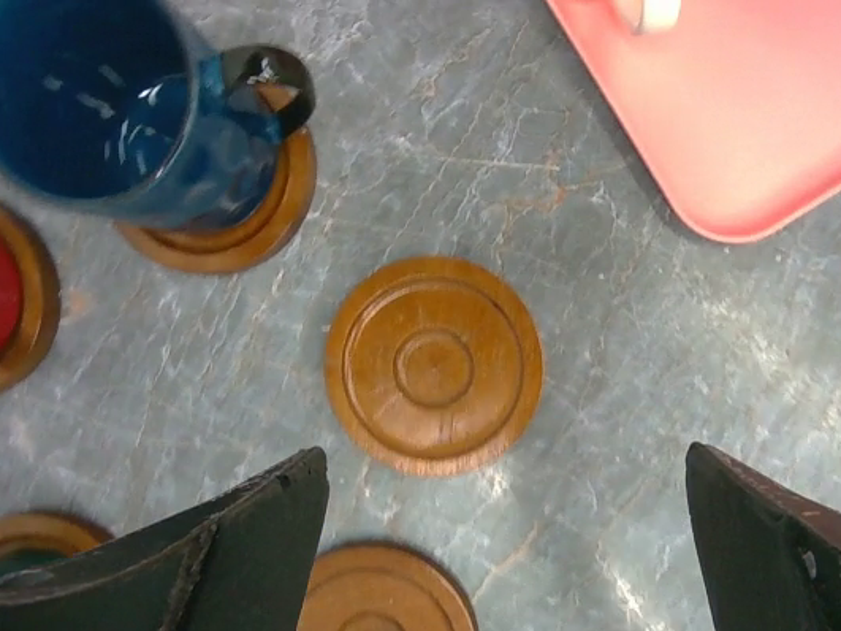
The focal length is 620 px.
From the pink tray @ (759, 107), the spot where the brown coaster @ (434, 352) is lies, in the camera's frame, 159 millimeters left, 119 millimeters down and 12 millimeters forward.
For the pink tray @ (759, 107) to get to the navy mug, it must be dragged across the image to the left.
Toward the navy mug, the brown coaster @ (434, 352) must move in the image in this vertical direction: up.
